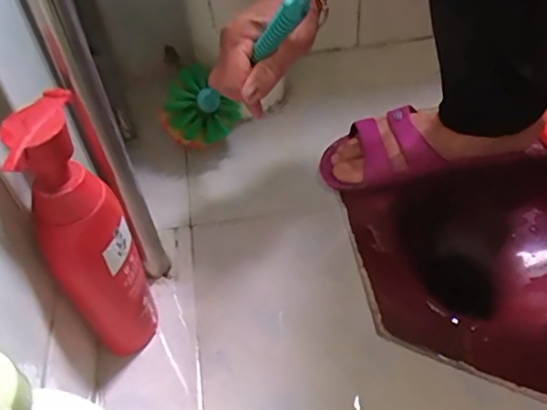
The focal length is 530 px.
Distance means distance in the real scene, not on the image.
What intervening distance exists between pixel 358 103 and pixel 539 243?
309 mm

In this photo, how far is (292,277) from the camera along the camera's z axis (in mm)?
529

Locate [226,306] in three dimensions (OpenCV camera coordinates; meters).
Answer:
(-0.045, 0.097, 0.506)

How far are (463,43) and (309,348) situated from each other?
0.31 meters

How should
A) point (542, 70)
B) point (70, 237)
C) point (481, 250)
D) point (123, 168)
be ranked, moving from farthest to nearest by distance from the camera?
point (481, 250) → point (542, 70) → point (123, 168) → point (70, 237)

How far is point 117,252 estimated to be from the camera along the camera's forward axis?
38.7 centimetres

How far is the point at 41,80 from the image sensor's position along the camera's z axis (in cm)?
51.8

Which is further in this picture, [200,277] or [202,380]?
[200,277]

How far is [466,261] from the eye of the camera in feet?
2.12

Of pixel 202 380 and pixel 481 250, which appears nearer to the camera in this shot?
pixel 202 380

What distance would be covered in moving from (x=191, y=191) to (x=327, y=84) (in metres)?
0.28

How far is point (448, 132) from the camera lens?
569mm

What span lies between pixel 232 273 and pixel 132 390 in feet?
0.48

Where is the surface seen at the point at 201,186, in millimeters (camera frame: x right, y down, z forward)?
(-83, -22, 614)

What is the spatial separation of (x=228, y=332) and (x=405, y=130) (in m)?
0.29

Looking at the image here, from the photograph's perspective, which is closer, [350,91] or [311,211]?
[311,211]

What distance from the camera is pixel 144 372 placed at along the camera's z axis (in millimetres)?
461

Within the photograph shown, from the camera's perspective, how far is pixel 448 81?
508mm

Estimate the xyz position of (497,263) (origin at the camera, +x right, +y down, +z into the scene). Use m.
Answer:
(0.272, 0.071, 0.647)

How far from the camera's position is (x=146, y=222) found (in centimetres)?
48.6

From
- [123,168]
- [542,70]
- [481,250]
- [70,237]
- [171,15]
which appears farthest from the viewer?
[171,15]

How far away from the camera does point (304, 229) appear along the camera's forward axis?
0.57 metres

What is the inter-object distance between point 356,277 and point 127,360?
22.5 cm
